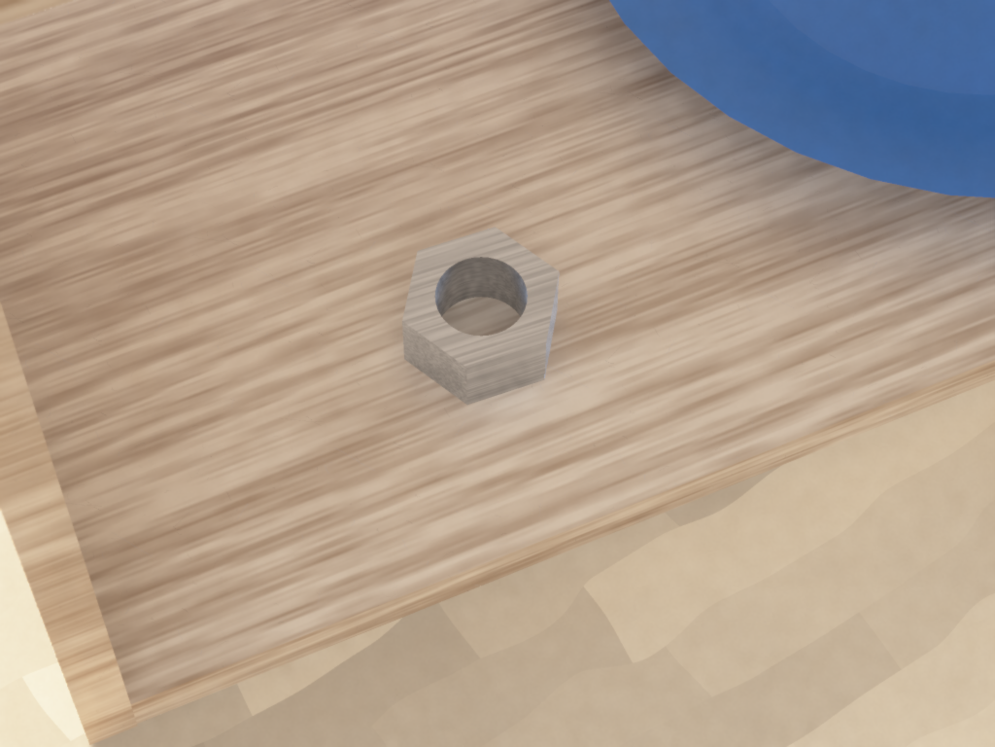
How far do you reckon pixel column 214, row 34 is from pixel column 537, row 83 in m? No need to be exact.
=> 0.08 metres
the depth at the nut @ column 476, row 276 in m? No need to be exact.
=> 0.55 metres
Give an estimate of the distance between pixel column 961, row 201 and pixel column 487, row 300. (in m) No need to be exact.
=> 0.11 metres
